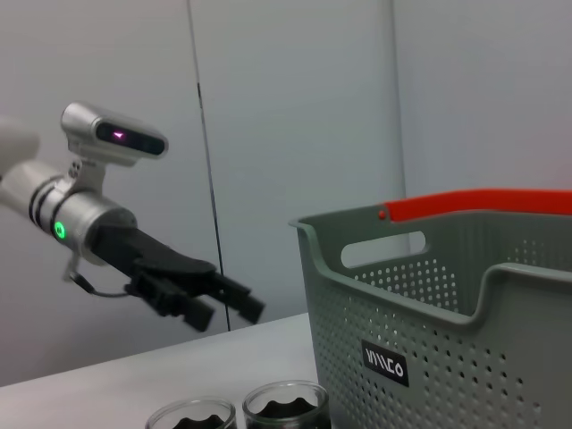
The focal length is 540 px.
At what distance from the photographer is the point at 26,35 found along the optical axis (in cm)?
77.5

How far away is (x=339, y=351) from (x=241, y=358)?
0.842 feet

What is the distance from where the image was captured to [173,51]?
826 mm

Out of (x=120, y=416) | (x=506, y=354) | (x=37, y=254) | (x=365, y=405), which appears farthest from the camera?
(x=37, y=254)

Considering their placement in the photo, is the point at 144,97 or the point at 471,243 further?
the point at 144,97

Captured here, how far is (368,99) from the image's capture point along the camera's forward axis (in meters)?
0.91

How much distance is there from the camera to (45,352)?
84.1 centimetres

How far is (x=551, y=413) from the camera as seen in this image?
0.874 ft

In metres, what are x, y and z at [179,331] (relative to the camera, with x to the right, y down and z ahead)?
(-0.184, 0.189, 0.887)

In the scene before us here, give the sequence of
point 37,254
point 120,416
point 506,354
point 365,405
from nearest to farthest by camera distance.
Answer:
point 506,354, point 365,405, point 120,416, point 37,254

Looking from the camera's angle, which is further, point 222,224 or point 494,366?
point 222,224

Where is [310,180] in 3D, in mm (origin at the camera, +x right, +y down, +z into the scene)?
(32, -60, 906)

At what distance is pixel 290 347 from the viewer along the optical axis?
0.70 metres

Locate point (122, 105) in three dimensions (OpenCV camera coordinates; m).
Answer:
(-0.254, -0.165, 0.820)

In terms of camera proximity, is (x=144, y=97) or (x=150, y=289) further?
(x=144, y=97)

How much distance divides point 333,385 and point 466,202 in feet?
0.90

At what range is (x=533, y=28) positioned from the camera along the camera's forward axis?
2.029 feet

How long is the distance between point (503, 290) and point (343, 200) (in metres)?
0.65

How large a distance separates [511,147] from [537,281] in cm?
45.6

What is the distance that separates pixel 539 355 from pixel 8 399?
1.959 feet

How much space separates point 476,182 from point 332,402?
39.7cm

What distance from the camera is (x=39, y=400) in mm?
622

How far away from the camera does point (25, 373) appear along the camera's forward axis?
83.6 cm
